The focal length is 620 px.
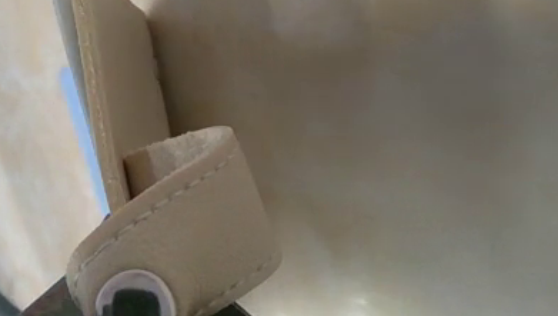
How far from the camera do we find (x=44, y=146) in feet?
0.929

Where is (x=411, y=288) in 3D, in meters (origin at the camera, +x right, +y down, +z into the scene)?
(0.028, 0.028, 0.143)

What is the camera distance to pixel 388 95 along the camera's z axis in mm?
127

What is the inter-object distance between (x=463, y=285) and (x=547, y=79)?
4.7cm

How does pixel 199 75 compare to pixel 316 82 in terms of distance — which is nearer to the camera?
pixel 316 82

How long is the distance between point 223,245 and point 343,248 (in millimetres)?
69

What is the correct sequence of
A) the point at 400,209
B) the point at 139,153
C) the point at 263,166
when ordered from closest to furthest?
the point at 139,153, the point at 400,209, the point at 263,166

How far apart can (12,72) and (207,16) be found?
0.541 feet

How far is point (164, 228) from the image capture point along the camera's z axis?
85 mm

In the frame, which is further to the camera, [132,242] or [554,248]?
[554,248]

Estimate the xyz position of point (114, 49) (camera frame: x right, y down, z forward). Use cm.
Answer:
(-3.5, -2.3, 12.6)

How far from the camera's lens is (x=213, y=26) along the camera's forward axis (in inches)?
6.22

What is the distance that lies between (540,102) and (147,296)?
0.228 feet

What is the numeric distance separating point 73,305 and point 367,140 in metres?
0.074

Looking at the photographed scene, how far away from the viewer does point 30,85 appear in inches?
10.48

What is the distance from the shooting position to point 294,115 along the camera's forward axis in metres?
0.149

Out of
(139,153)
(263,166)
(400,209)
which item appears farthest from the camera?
(263,166)

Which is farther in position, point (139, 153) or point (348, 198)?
point (348, 198)

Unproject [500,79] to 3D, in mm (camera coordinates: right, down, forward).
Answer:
(36, -13, 110)

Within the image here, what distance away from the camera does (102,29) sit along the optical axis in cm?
12.0

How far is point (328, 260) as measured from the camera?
16.1 centimetres

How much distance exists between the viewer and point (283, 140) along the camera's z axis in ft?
0.511
